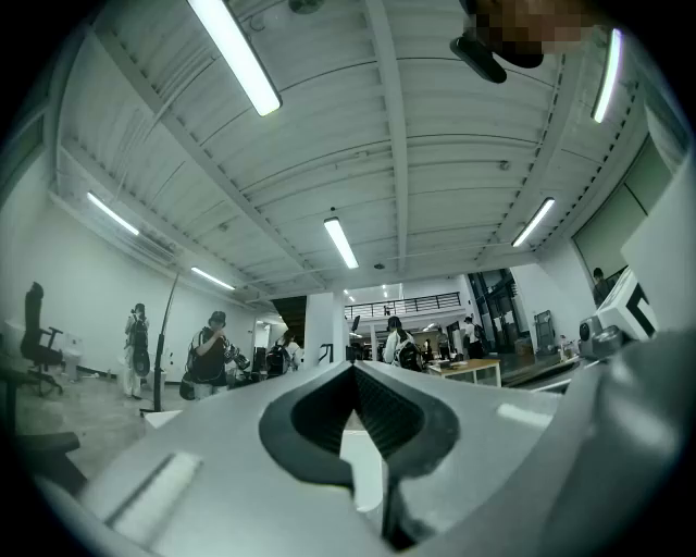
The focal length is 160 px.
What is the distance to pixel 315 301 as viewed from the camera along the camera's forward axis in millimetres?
4314

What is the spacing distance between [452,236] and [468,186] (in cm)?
108.8

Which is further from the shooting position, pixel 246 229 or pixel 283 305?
pixel 283 305

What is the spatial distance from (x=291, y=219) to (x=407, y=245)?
1.99 meters

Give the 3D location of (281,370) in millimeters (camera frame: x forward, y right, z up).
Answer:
(2036, -955, -1293)

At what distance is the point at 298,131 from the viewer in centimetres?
115.0

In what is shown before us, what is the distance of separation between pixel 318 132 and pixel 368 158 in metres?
0.55

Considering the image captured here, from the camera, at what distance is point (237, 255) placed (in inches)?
112.22

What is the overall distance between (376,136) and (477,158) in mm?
1174

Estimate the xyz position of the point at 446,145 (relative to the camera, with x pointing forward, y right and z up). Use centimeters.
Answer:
(123.9, 98.1, 134.8)

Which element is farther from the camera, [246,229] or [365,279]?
[365,279]

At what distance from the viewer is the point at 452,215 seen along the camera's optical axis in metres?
2.15

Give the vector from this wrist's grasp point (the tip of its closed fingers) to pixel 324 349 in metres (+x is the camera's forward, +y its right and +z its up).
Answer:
(3.725, -0.611, -1.705)

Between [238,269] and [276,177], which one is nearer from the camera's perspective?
[276,177]

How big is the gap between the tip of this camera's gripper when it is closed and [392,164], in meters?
1.92

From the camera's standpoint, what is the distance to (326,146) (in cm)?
131.3

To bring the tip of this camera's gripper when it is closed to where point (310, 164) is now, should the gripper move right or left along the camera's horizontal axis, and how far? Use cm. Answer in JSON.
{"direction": "left", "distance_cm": 40.6}

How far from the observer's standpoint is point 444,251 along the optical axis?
2775 millimetres

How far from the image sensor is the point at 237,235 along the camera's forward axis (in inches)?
93.21

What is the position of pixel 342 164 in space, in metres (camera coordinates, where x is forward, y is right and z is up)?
(1.499, -0.073, 1.179)

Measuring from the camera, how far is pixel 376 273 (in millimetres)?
3740

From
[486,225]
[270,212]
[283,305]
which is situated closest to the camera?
[270,212]

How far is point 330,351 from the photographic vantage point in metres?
3.72

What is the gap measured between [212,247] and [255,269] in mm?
1036

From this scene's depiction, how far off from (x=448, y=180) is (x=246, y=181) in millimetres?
2375

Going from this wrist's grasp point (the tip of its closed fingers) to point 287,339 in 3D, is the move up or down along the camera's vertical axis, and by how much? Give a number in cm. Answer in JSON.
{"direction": "down", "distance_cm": 88.4}

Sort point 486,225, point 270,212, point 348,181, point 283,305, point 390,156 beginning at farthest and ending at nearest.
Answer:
point 283,305 → point 486,225 → point 270,212 → point 348,181 → point 390,156
